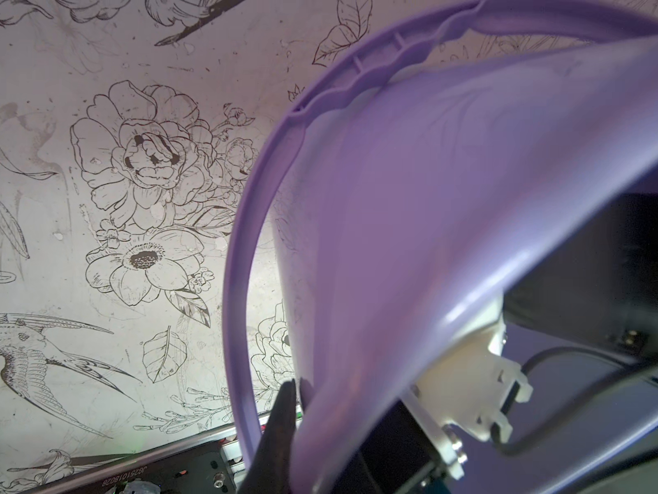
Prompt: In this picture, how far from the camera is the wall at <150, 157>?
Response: 213 mm from the camera.

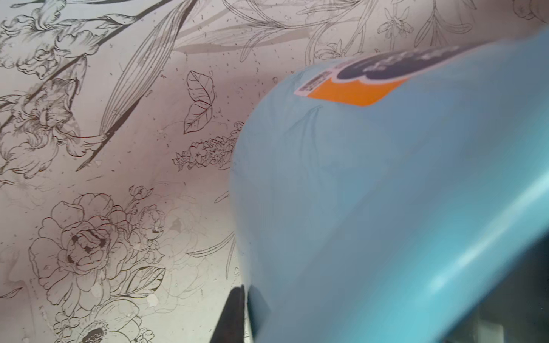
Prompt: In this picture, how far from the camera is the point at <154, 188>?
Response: 259 mm from the camera.

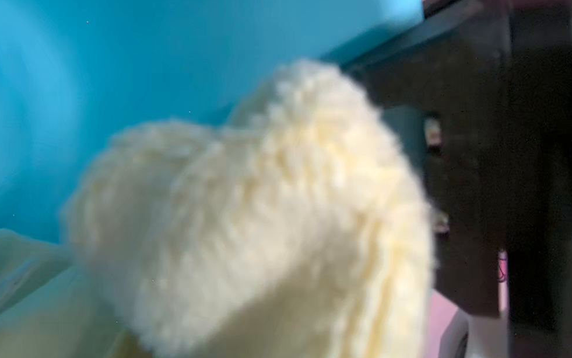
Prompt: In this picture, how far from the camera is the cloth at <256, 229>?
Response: 51 mm from the camera.

